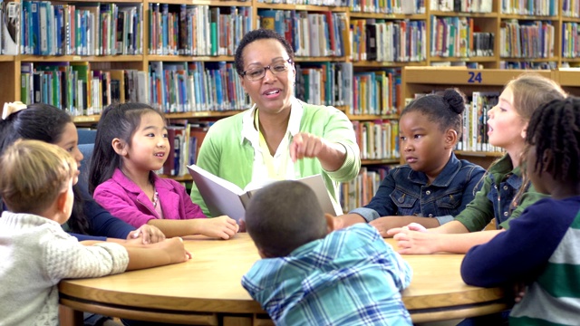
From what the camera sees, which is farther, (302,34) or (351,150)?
(302,34)

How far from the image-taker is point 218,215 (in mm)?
2785

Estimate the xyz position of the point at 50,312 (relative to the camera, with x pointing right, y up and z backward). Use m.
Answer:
(-0.52, -0.33, -1.89)

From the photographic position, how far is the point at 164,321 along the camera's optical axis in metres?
1.76

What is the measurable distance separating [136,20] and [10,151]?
3184mm

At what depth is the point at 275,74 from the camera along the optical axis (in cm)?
292

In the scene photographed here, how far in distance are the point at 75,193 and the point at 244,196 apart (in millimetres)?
467

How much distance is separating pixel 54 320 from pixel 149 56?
334 cm

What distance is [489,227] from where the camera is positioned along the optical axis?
8.25ft

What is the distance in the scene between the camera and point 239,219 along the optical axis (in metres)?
2.64

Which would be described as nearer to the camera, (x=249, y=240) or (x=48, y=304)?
(x=48, y=304)

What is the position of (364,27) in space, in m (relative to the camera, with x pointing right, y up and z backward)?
(0.54, 0.98, -6.32)

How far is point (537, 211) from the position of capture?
1.74 metres

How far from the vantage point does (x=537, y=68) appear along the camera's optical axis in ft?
25.5

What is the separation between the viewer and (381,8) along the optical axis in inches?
254

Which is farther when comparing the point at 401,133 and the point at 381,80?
the point at 381,80

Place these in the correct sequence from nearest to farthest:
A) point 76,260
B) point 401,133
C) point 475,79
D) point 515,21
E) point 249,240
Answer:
1. point 76,260
2. point 249,240
3. point 401,133
4. point 475,79
5. point 515,21

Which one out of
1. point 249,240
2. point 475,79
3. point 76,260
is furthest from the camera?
point 475,79

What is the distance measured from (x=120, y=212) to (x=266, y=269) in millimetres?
986

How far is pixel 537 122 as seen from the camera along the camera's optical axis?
1.87 metres

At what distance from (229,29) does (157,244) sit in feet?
11.6

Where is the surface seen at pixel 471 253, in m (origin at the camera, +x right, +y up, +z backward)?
(0.39, -0.19, -1.85)

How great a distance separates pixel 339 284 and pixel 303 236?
116 millimetres
